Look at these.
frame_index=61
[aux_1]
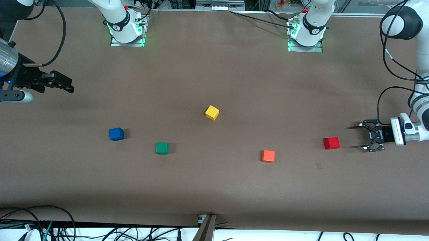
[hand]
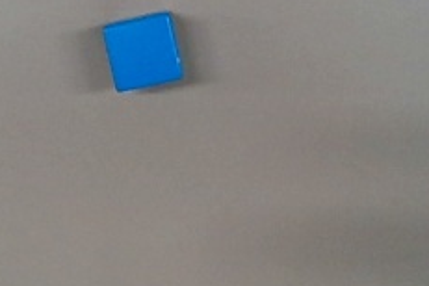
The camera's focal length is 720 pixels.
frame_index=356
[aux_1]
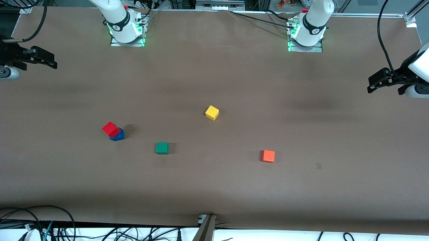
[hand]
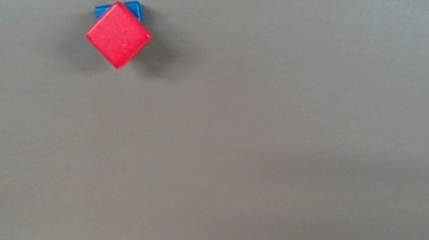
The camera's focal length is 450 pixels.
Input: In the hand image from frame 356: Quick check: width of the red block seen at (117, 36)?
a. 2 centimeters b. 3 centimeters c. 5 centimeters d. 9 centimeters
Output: c
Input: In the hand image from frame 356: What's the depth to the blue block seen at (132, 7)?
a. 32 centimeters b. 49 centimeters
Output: b
